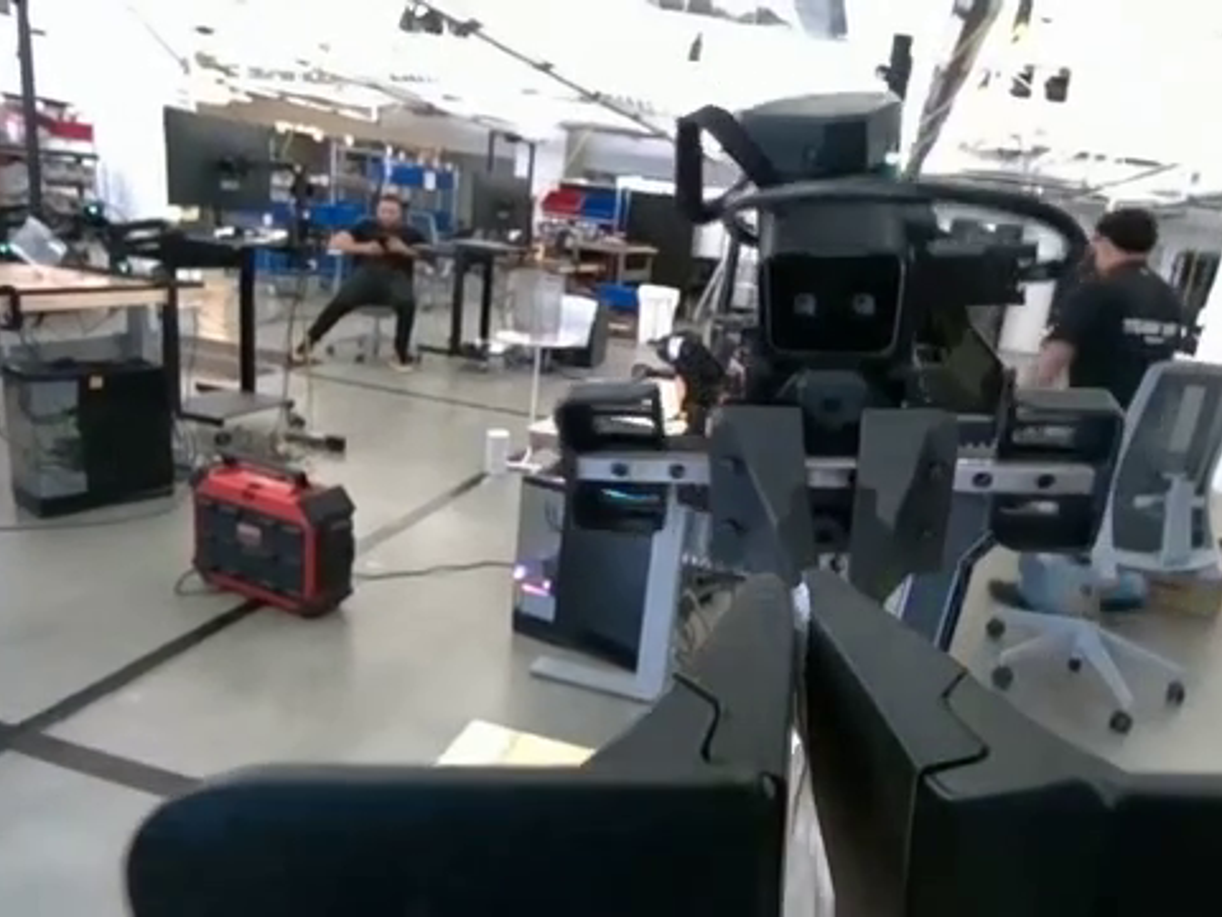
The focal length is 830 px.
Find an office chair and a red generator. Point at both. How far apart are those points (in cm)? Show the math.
Office chair: at (1121, 551), depth: about 262.8 cm
Red generator: at (273, 533), depth: about 251.1 cm
Gap in the image plane: about 265.3 cm
Depth gap = 262.8 - 251.1 = 11.7 cm
Straight-line distance = sqrt(gap in the image plane^2 + depth gap^2) = sqrt(265.3^2 + 11.7^2) = 265.6 cm
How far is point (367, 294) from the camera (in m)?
5.086
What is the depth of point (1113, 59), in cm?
463.1
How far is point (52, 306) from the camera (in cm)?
277.9
